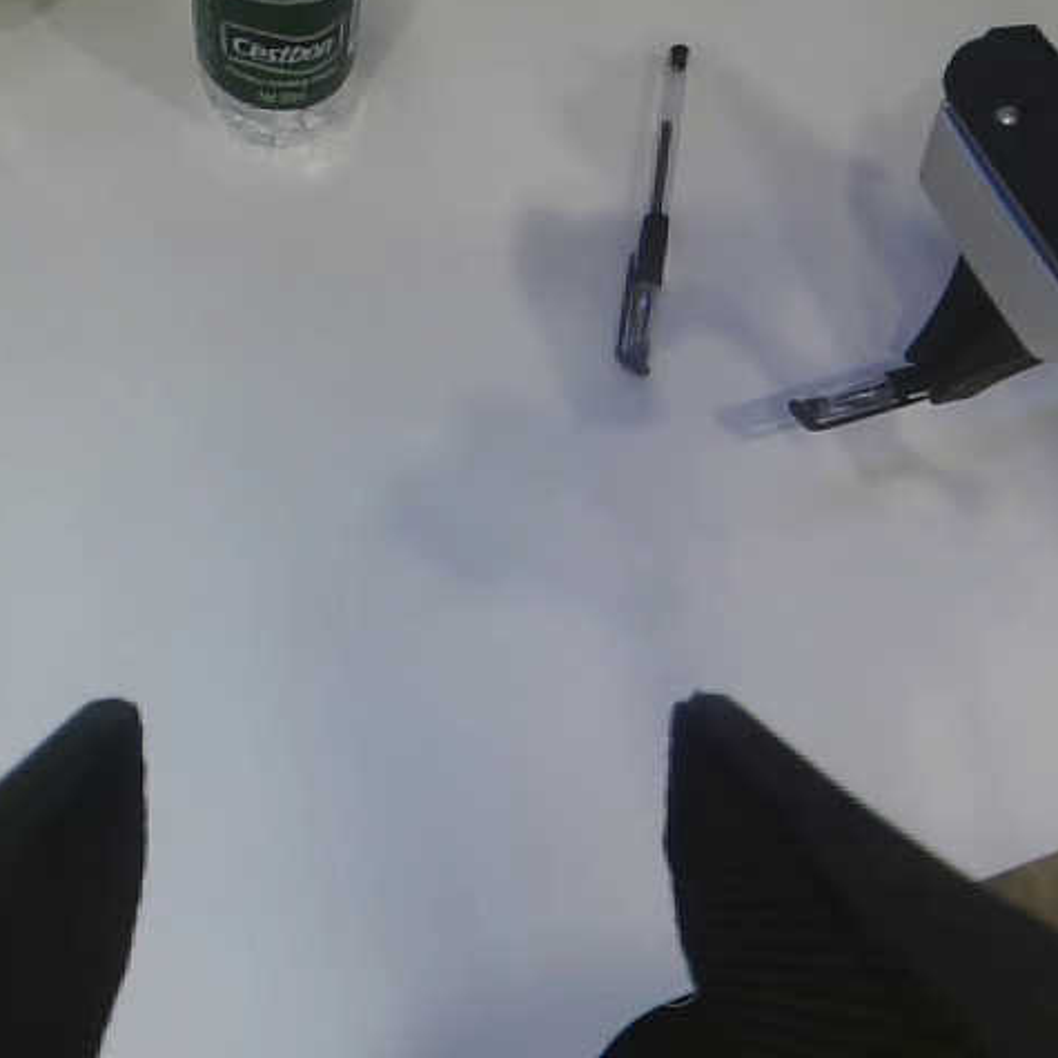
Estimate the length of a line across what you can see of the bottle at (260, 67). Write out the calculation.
Actual size ~ 5.5 cm
Opposite edges: (201, 67), (353, 67)
Size in the image = 353 - 201 = 152 px
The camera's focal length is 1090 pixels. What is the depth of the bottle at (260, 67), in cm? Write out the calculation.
Depth = focal length * actual size / size in the image = 1090 * 5.5 / 152 = 39.4 cm
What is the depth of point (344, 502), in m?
0.383
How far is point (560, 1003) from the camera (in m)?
0.339
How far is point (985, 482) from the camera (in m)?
0.409
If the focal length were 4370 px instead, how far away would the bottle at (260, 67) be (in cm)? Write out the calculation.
Depth = focal length * actual size / size in the image = 4370 * 5.5 / 152 = 158.1 cm
